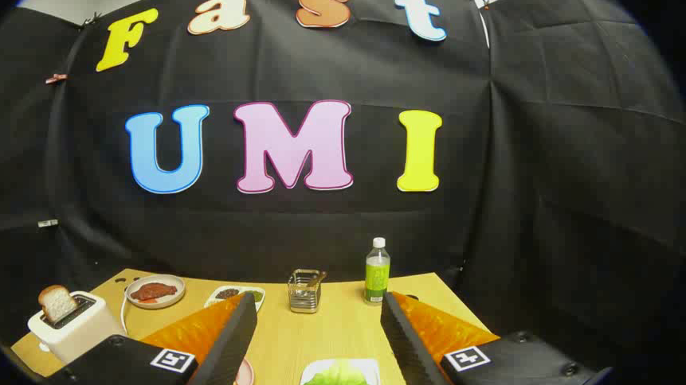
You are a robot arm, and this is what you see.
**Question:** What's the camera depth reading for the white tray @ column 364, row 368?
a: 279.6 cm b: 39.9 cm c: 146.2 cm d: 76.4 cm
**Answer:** b

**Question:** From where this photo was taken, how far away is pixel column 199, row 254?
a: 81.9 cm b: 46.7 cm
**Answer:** a

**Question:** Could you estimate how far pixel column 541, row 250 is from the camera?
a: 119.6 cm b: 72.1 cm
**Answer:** b

